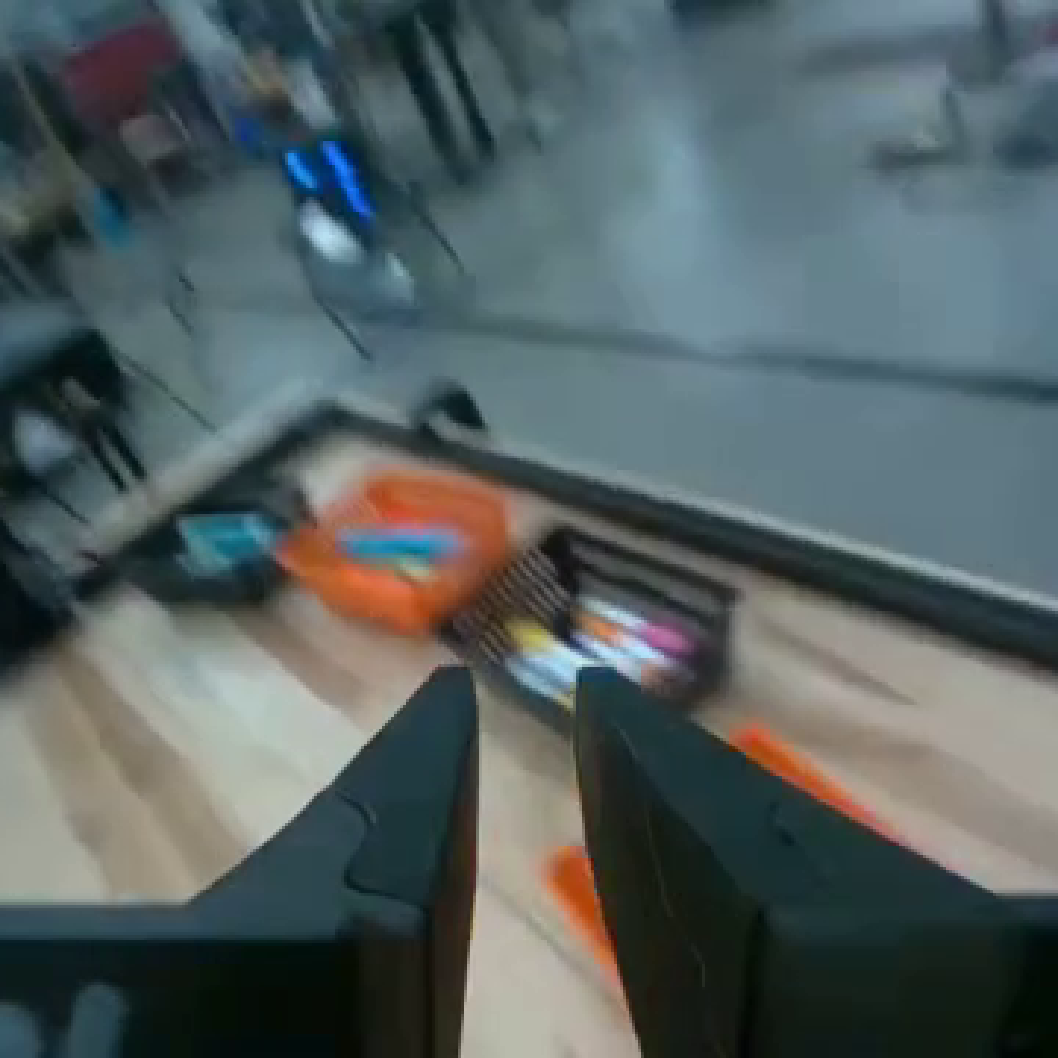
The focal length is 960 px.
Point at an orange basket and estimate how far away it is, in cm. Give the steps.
Location: (401, 498)
Endpoints: (336, 610), (467, 479)
Size in the image = sqrt((467 - 336)**2 + (610 - 479)**2) = 185 px
Physical size ~ 13.3 cm
Depth = focal length * physical size / size in the image = 960 * 13.3 / 185 = 69.0 cm
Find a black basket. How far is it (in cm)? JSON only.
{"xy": [577, 562], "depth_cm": 59.4}
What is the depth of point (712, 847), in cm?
6.6
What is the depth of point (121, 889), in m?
0.569
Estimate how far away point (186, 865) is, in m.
0.563
